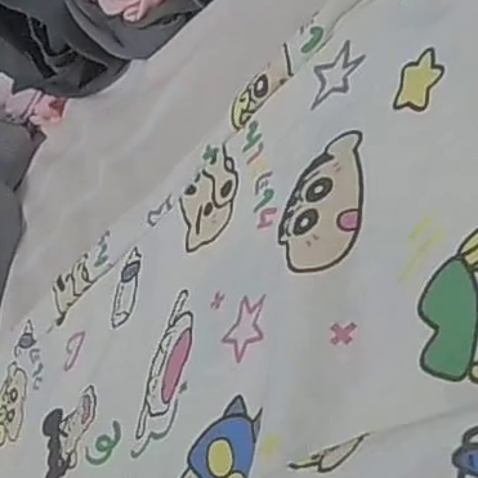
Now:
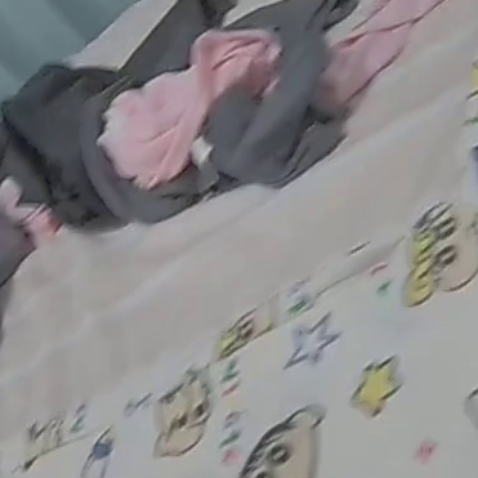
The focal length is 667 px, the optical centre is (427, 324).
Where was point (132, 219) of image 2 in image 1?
[129, 59]
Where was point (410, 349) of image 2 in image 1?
[449, 32]
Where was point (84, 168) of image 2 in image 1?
[69, 18]
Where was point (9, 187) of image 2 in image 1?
[3, 80]
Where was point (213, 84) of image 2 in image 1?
out of view
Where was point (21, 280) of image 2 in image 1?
[34, 170]
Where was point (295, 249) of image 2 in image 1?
[302, 5]
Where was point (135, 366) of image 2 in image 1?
[154, 184]
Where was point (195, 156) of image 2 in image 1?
out of view
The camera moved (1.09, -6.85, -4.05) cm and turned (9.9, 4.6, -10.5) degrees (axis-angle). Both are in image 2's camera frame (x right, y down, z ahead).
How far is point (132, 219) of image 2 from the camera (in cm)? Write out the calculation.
Same point in image 1: (129, 59)
Lens distortion: too large to triangulate
Estimated depth ≈ 47.4 cm
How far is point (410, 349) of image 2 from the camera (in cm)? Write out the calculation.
Same point in image 1: (449, 32)
Lens distortion: too large to triangulate
Estimated depth ≈ 26.6 cm
